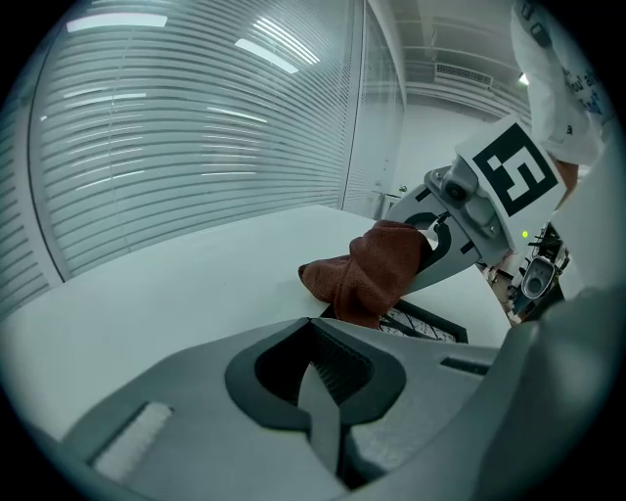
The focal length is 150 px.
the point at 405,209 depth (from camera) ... 14.3 cm.
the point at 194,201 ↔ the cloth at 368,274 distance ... 35.5 cm.
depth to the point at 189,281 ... 15.2 cm.
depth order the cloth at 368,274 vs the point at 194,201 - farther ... The point at 194,201.
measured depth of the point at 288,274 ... 19.6 cm.
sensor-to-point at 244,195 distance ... 35.8 cm.
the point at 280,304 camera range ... 15.0 cm.
